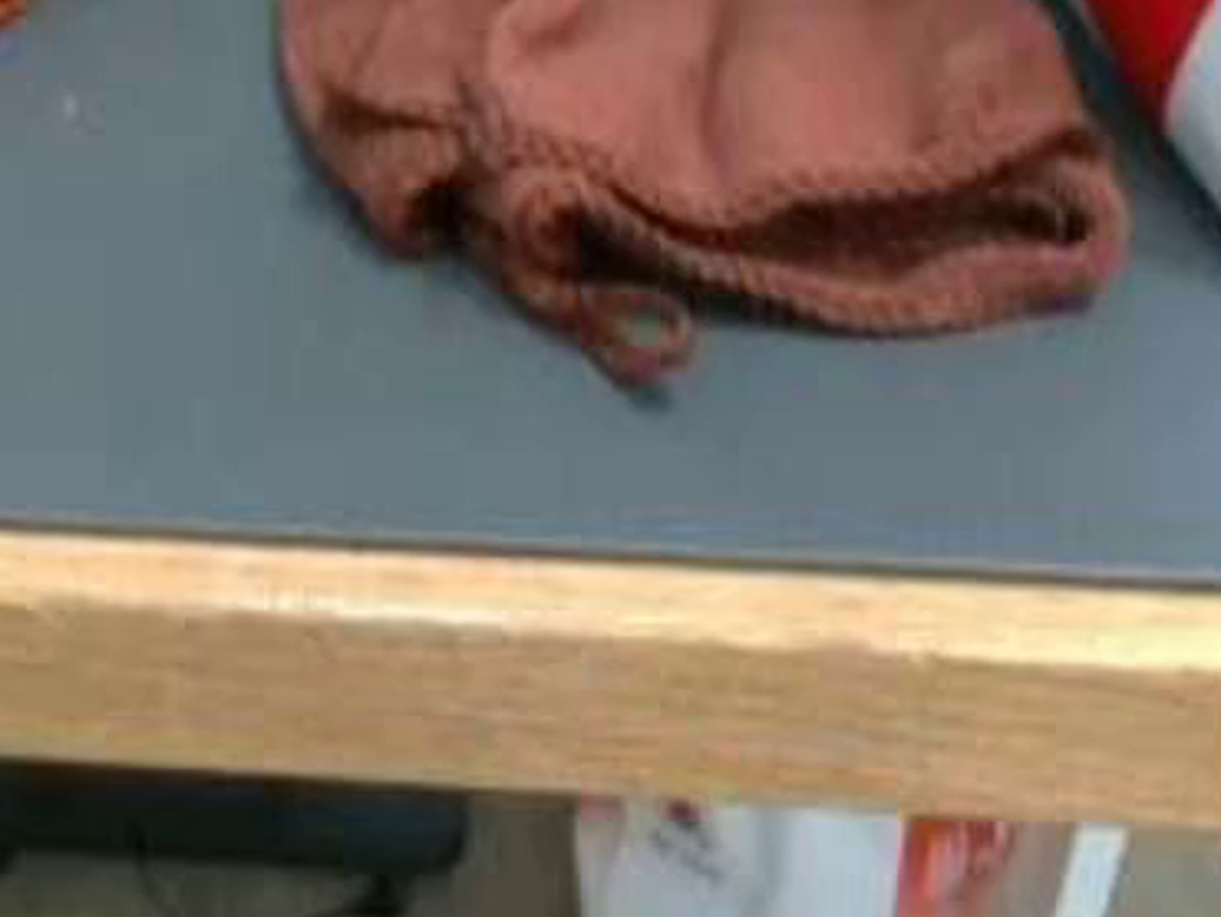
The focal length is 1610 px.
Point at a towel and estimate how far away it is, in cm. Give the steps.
Location: (688, 80)
Endpoints: (273, 29), (1094, 118)
Span in the image = sqrt((1094 - 273)^2 + (118 - 29)^2) = 826 px
Real span: about 15.9 cm
Depth = focal length * real span / span in the image = 1610 * 15.9 / 826 = 31.0 cm
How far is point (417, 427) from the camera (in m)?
0.242
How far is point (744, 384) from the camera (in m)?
0.251
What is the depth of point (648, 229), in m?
0.258
